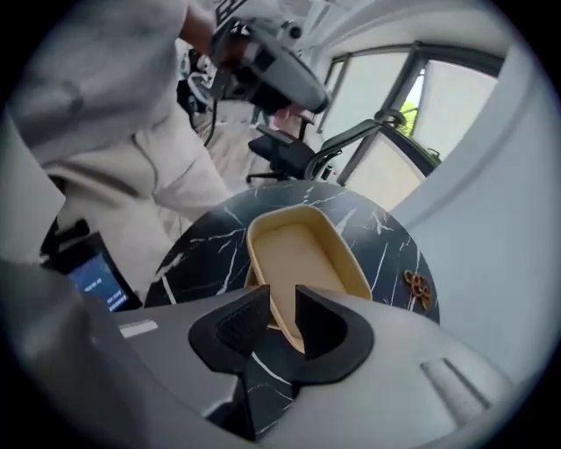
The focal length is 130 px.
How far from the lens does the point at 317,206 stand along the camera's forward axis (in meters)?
0.343

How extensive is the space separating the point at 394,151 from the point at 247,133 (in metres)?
2.152

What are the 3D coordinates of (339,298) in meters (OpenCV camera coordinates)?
(0.035, 0.047, 0.070)

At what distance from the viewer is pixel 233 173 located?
139.5 cm

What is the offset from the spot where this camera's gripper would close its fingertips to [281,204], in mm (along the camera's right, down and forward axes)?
(6, -93, 211)

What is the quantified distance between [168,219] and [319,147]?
2.379 meters

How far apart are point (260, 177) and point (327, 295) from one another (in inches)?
52.64

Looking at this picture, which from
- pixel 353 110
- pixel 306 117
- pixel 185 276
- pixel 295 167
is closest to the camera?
pixel 185 276

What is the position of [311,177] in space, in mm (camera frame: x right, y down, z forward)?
(229, -339, 984)

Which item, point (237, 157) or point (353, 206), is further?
point (237, 157)

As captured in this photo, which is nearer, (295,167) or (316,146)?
(295,167)

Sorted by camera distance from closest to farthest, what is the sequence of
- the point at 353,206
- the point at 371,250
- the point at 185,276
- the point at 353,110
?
the point at 185,276 → the point at 371,250 → the point at 353,206 → the point at 353,110

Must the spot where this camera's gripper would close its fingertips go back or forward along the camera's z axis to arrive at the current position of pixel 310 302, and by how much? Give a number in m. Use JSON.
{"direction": "back", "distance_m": 0.029}

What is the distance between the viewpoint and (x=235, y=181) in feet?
4.351

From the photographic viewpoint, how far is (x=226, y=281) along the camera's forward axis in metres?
0.200

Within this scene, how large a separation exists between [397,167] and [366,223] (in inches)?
35.13

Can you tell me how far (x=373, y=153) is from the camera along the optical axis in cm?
107.3

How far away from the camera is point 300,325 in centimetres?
8.6

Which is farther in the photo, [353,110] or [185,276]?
[353,110]

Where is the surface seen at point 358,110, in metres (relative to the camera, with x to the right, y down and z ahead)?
(0.989, -1.432, 1.256)

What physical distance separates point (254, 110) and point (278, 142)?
200.8 cm

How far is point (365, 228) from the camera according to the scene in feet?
1.127

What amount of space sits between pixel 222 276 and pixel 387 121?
3.558ft

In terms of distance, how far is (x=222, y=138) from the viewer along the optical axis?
1769mm

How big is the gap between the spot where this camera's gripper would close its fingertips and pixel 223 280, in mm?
138

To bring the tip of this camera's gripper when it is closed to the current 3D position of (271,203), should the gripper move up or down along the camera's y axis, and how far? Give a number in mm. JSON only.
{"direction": "up", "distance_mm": 97}

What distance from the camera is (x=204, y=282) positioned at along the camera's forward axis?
189mm
